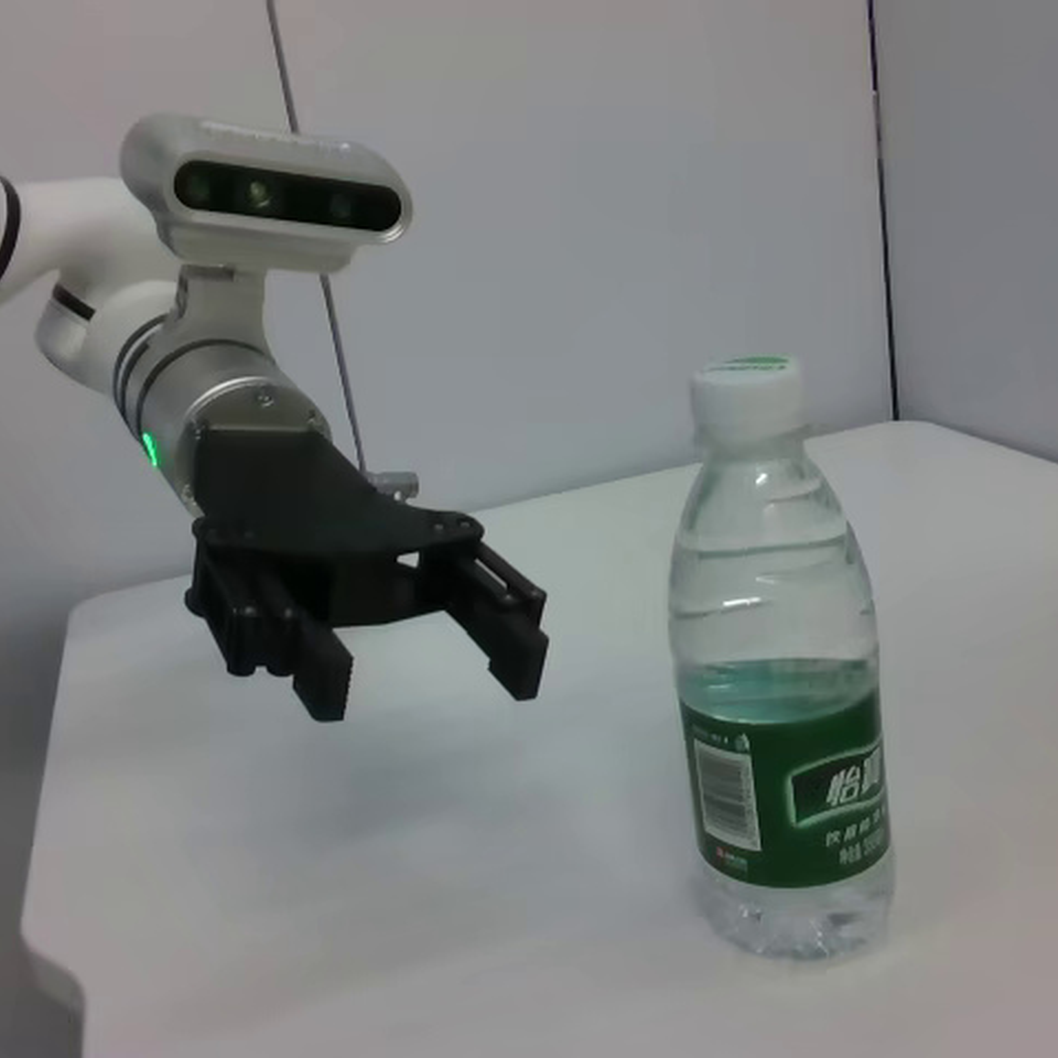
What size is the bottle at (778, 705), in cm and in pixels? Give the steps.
Physical size ≈ 18.0 cm
Edges: (753, 357), (797, 960)
Size in the image = sqrt((797 - 753)^2 + (960 - 357)^2) = 605 px
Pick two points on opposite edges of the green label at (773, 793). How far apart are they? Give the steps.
Physical size ≈ 5.5 cm
Edges: (696, 798), (885, 787)
Size in the image = sqrt((885 - 696)^2 + (798 - 787)^2) = 189 px
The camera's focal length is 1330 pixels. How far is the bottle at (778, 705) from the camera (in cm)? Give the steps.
Distance from the camera = focal length * physical size / size in the image = 1330 * 18.0 / 605 = 39.6 cm
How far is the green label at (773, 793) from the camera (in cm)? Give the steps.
Distance from the camera = focal length * physical size / size in the image = 1330 * 5.5 / 189 = 38.7 cm
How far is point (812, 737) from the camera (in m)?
0.38
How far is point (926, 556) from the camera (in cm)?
71.4
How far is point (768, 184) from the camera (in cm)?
92.3
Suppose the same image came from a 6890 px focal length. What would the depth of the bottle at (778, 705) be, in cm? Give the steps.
Distance from the camera = focal length * physical size / size in the image = 6890 * 18.0 / 605 = 205.0 cm
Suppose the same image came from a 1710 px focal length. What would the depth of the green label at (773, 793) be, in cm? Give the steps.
Distance from the camera = focal length * physical size / size in the image = 1710 * 5.5 / 189 = 49.8 cm
